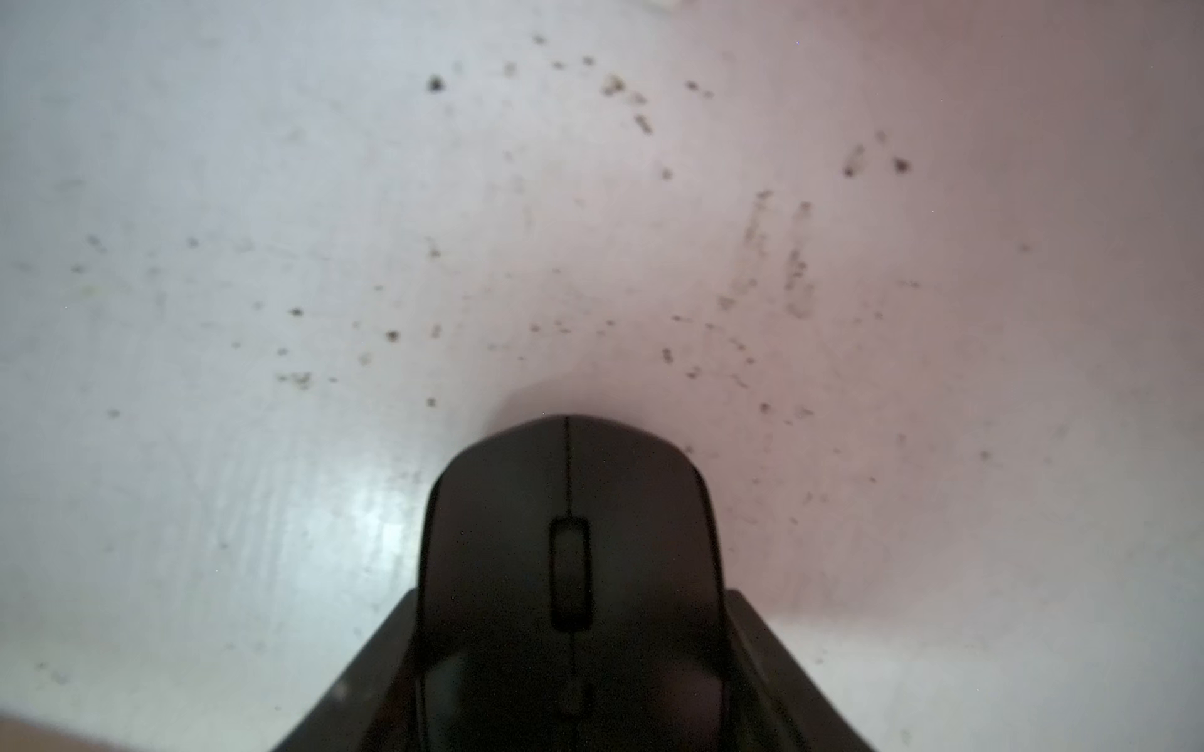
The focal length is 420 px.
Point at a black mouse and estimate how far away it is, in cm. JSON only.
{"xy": [570, 638], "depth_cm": 6.7}
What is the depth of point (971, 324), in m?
0.088
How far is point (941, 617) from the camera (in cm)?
10.4
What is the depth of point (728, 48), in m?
0.076
